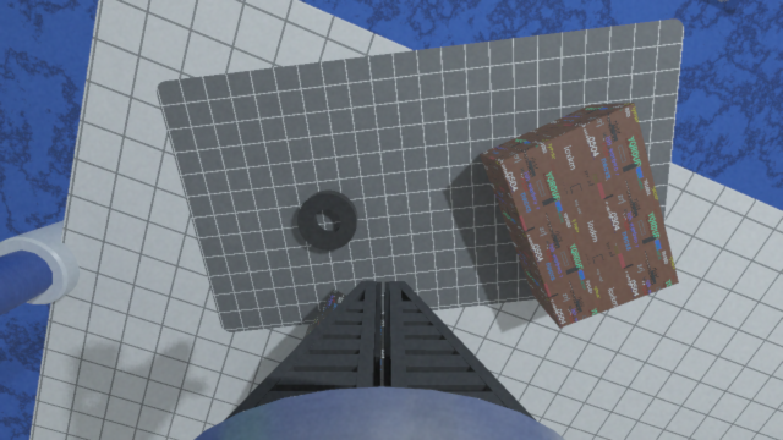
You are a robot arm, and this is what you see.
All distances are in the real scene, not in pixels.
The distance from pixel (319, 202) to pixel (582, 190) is 28.1 centimetres.
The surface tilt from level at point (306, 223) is 0 deg.
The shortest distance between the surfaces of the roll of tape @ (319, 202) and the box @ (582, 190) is 16.1 centimetres.
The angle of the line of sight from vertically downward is 16 deg.
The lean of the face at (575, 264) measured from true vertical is 90 deg.
